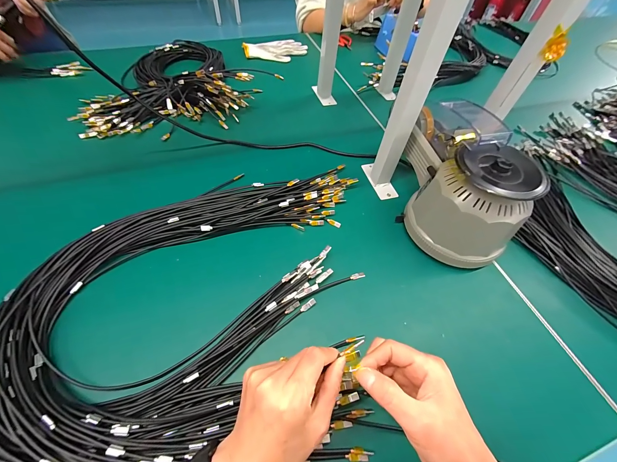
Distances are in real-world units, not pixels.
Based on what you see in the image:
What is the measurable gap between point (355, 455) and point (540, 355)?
28.6 cm

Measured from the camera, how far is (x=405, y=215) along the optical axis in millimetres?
457

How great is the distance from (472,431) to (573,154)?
72.1 cm

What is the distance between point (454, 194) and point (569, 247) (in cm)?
25.5

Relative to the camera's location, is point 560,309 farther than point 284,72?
No

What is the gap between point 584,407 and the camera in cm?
31.8

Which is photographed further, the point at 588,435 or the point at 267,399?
the point at 588,435

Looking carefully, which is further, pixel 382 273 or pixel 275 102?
pixel 275 102

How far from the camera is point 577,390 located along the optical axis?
1.086 ft

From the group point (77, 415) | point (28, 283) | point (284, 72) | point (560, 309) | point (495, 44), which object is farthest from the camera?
point (495, 44)

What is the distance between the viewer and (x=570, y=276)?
41.2 cm

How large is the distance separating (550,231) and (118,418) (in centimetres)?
67.7

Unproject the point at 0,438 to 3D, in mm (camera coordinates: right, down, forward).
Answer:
(-305, 206, 260)

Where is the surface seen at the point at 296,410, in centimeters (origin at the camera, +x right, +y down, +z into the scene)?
(-0.8, 12.7, 18.5)

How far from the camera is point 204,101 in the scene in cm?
62.4

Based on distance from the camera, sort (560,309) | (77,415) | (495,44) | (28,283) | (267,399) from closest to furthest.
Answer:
1. (267,399)
2. (77,415)
3. (28,283)
4. (560,309)
5. (495,44)

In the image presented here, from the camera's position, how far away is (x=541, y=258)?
0.434 metres

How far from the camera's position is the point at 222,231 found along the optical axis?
427 millimetres

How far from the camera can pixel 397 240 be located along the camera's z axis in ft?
1.463

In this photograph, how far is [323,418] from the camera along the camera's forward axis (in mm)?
210

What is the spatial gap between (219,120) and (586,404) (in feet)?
2.551

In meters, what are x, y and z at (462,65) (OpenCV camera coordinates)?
(0.475, -0.509, 0.807)

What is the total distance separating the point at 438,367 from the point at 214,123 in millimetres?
636
